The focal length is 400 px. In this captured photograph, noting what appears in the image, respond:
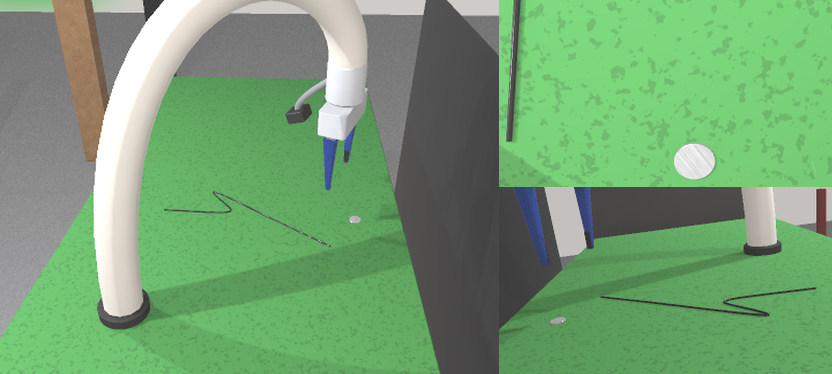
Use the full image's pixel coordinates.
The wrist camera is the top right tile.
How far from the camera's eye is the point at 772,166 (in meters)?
0.247

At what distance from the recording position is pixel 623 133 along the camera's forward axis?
24.4 centimetres

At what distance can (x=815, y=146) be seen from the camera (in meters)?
0.240

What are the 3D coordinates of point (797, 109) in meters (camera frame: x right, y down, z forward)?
(0.079, 0.009, 0.231)

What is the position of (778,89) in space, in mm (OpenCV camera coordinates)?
(66, -2, 227)

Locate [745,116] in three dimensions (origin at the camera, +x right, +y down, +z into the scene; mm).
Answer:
(48, 14, 235)

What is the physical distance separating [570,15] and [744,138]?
0.124m

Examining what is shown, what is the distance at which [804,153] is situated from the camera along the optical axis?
243mm

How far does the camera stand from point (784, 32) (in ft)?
0.700

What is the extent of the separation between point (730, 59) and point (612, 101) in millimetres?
73

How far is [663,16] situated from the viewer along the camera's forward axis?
0.702 feet

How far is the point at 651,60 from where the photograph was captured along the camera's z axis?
0.225 metres

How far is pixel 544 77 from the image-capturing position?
0.232 m

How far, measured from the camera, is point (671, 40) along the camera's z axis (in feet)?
0.719
